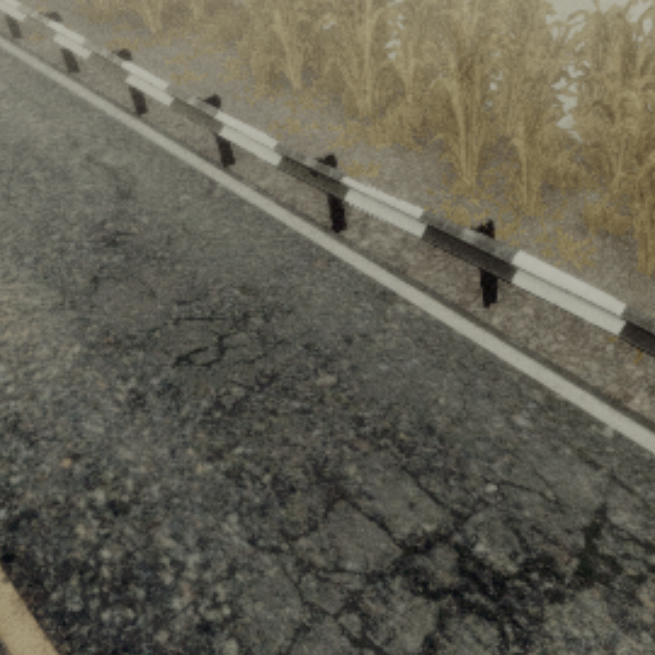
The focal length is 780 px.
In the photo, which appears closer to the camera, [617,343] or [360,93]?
[617,343]

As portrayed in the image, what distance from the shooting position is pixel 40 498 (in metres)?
5.83

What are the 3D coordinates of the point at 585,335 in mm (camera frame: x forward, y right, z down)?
(6462, 2248, 76)

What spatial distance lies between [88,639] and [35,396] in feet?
7.22

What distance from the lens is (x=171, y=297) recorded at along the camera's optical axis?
7.34 meters

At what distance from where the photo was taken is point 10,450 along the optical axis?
6.21 m

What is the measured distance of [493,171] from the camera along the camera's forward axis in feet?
28.3

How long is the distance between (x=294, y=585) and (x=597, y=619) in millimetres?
1813

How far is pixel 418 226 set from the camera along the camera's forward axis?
6.66m

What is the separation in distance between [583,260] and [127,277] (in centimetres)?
424

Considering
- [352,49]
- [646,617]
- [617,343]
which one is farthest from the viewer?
[352,49]

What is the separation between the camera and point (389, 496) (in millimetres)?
5351

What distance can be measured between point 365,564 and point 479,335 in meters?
2.25

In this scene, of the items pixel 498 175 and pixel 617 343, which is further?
pixel 498 175

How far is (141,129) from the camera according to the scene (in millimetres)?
10086

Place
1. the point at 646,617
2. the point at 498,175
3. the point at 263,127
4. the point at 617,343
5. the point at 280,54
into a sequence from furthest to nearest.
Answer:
the point at 280,54 > the point at 263,127 > the point at 498,175 > the point at 617,343 > the point at 646,617

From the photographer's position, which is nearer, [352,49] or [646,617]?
[646,617]

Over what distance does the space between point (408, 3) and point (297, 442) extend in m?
8.07

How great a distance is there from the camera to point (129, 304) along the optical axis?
7.32 m

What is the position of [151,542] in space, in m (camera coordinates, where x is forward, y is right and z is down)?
(5.40, -1.03, 1.32)

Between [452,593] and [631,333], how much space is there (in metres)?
2.16

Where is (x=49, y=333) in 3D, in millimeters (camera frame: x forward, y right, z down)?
(7146, -2202, 6)

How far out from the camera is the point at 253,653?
4719mm
